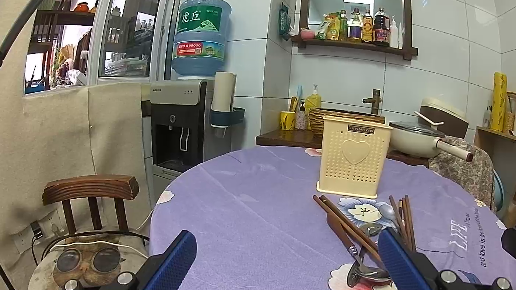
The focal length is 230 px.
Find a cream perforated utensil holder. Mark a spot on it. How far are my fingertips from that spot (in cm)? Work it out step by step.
Where the fingertips would meet: at (287, 224), depth ≈ 13.1 cm
Cream perforated utensil holder: at (354, 147), depth ≈ 43.3 cm
Forward = object depth − fingertip depth = 43.3 − 13.1 = 30.2 cm
Right of the fingertips ≈ 13.3 cm
Down from the fingertips ≈ -7.1 cm
Straight-line distance = √(forward² + right² + down²) = √(30.2² + 13.3² + (-7.1)²) = 33.8 cm
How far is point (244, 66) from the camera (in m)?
1.040
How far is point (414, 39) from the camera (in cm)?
108.0
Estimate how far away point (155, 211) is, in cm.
32.7
